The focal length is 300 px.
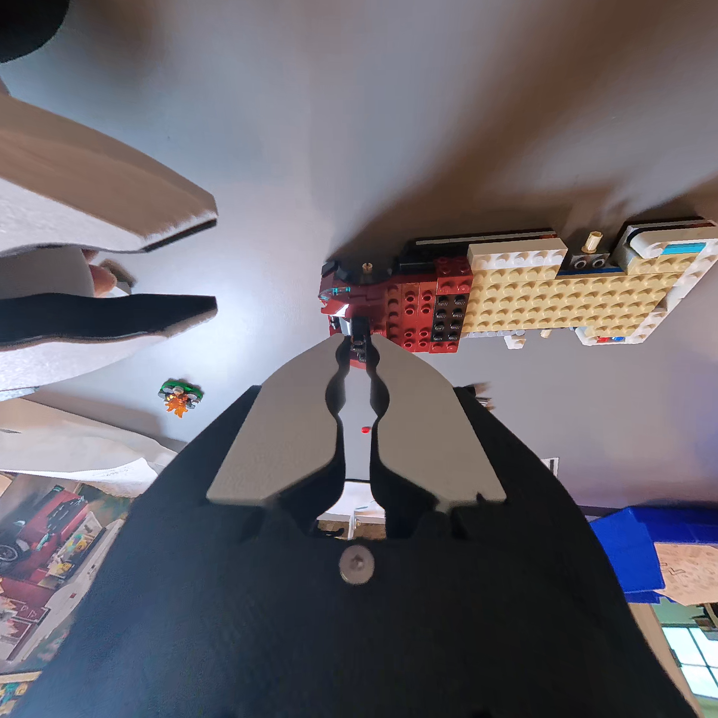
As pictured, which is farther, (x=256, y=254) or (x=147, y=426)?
(x=147, y=426)

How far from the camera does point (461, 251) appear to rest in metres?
0.145

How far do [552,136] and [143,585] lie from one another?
179 millimetres

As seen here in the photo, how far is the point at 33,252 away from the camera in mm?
93

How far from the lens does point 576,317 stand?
0.156 metres

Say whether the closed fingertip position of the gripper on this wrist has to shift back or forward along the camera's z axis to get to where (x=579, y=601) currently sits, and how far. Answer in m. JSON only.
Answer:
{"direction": "back", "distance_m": 0.095}

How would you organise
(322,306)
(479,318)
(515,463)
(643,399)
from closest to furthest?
(515,463)
(479,318)
(322,306)
(643,399)

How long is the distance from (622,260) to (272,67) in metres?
0.169

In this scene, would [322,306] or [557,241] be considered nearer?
[557,241]

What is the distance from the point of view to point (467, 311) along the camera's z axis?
152 millimetres

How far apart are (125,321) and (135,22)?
0.097 m

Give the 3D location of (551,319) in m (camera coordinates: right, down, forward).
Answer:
(0.100, -0.021, 0.156)

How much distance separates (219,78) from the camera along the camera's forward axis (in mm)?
107

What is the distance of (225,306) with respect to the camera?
0.608ft

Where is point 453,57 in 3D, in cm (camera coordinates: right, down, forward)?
(3.2, -10.1, 10.1)

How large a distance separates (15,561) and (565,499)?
0.562 metres

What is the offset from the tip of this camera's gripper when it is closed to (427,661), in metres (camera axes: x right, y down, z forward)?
(0.010, 0.049, -0.104)

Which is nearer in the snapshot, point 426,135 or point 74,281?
point 74,281

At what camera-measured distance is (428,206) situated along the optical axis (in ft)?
0.453

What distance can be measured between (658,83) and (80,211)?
0.178 m

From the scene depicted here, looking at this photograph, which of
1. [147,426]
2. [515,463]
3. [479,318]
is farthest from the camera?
[147,426]

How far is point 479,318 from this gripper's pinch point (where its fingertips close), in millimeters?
64

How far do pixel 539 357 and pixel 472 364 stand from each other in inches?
1.78

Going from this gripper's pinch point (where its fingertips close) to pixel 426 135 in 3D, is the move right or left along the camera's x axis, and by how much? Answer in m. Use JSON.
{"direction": "right", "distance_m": 0.027}

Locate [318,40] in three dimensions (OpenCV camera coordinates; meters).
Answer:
(-0.013, -0.105, 0.099)

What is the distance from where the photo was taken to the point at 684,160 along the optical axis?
4.79 inches

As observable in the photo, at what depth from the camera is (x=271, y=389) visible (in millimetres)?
94
